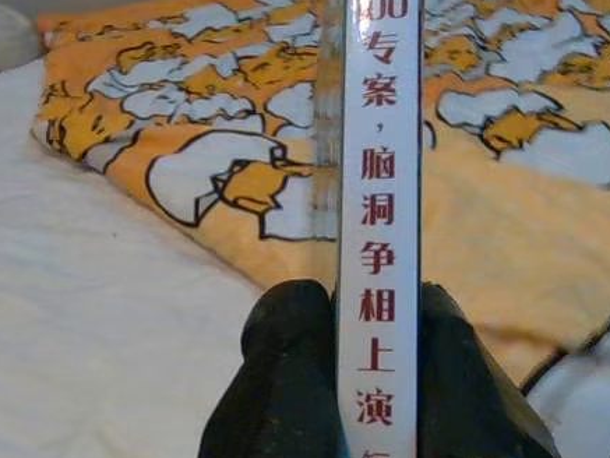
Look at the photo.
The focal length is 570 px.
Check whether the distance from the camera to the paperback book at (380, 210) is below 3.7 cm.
No.
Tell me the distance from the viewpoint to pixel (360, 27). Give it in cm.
Roughly 7.9 cm.
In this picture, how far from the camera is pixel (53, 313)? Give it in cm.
Somewhere near 44.6 cm.
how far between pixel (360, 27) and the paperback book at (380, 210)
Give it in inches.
Around 1.0 in.
